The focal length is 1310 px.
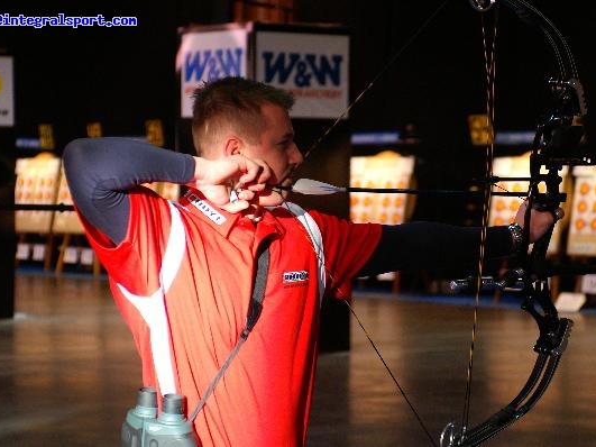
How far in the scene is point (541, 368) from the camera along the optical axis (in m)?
2.04

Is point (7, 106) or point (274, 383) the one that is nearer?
point (274, 383)

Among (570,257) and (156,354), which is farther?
(570,257)

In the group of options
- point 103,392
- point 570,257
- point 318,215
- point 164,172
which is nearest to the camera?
point 164,172

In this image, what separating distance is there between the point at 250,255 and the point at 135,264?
0.55 feet

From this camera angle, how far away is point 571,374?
6.78m

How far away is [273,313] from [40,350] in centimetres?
591

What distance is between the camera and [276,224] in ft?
6.49

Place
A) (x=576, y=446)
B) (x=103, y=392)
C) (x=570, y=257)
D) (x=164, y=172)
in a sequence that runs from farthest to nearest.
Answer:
(x=570, y=257)
(x=103, y=392)
(x=576, y=446)
(x=164, y=172)

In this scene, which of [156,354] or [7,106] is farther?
[7,106]

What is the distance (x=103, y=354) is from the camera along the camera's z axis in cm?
754

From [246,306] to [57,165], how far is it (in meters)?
14.1

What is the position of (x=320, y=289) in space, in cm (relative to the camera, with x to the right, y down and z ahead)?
(3, 10, 204)

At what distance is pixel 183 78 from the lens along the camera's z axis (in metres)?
7.27

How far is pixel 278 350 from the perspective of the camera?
6.27ft

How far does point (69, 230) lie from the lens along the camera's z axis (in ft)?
49.5

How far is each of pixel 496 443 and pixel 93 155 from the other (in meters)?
3.54

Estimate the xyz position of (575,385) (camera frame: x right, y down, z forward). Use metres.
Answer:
(1.35, 0.79, 6.38)

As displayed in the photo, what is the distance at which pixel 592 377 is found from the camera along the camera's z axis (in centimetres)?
667

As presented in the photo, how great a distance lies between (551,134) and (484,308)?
29.7 feet

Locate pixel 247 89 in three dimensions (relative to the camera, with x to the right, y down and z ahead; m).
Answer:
(-0.07, -0.20, 1.94)

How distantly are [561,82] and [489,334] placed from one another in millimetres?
6809

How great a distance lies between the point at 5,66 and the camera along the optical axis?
30.2ft
